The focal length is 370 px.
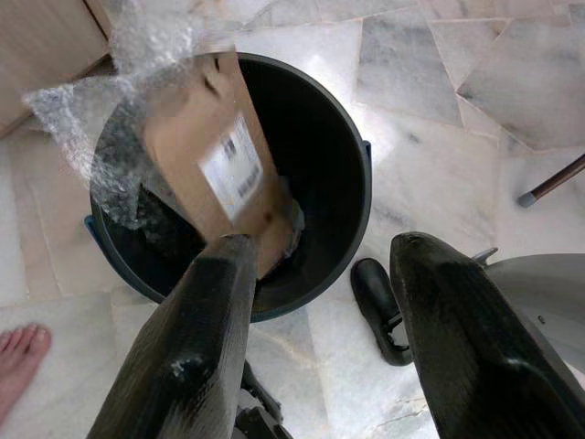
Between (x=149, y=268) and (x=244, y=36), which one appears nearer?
(x=149, y=268)

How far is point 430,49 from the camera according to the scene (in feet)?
2.599

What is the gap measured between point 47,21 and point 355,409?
0.746 m

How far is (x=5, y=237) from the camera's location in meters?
0.641

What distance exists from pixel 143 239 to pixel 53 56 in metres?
0.331

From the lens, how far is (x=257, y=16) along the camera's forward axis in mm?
753

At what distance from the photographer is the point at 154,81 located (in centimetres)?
36.4

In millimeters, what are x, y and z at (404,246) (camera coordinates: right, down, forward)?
(27, 8, 93)

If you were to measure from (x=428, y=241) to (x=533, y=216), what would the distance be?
0.805 meters

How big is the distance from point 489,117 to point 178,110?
2.225ft

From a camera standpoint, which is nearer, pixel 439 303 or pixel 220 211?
pixel 439 303

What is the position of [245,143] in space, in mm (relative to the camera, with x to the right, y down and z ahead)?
(-61, -90, 456)

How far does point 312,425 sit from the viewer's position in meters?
0.620

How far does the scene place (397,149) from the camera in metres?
0.737

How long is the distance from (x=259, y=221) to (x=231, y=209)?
72 mm

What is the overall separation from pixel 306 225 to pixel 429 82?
430 mm

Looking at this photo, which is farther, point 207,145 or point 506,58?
point 506,58

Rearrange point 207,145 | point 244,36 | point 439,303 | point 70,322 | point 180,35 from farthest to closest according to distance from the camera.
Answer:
1. point 244,36
2. point 70,322
3. point 207,145
4. point 180,35
5. point 439,303

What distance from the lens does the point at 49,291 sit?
0.630 metres

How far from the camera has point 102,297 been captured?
634 mm

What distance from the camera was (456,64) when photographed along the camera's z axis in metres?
0.796

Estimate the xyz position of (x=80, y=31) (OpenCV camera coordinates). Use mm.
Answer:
(-320, -276, 554)

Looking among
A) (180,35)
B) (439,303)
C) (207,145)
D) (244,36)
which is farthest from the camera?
(244,36)
